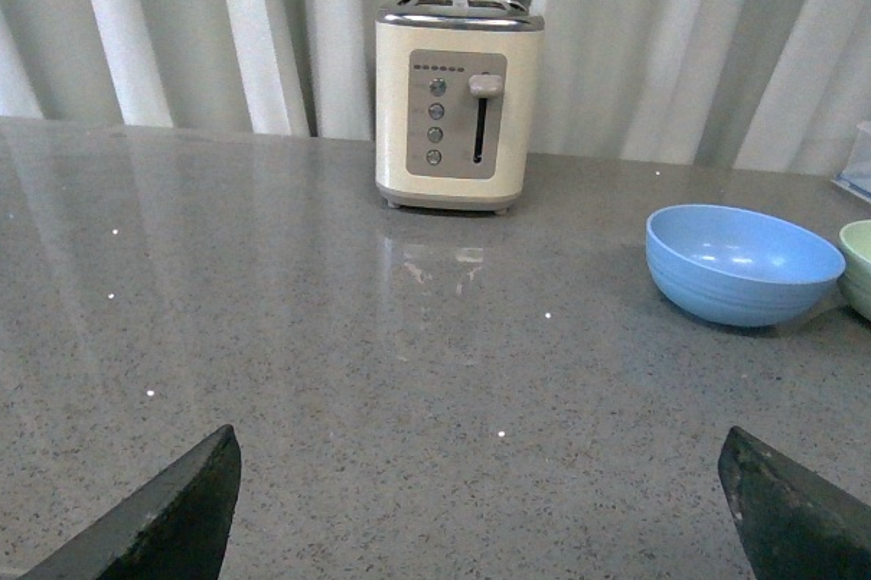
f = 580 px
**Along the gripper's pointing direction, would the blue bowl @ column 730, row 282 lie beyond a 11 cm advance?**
yes

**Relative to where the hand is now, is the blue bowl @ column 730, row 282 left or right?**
right

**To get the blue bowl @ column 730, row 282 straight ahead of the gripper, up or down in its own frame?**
down

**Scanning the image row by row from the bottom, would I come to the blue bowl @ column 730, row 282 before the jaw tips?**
no

